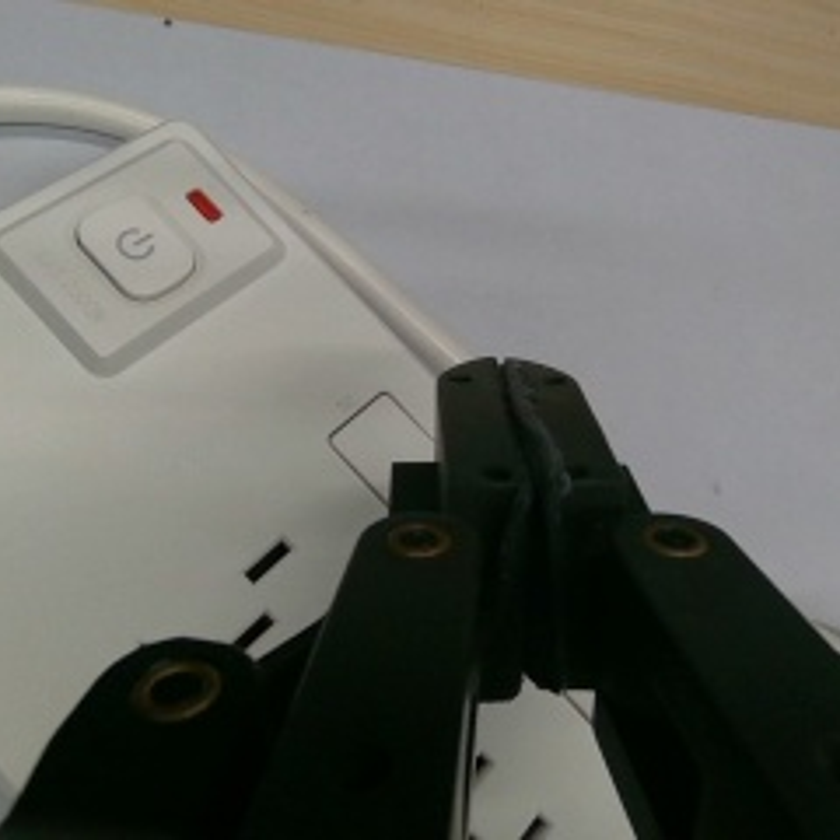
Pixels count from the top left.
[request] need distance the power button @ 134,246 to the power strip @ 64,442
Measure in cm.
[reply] 3.3 centimetres
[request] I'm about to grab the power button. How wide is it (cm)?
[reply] 1.8 centimetres
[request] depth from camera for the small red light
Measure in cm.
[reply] 12.8 centimetres
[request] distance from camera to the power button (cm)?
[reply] 12.1 centimetres
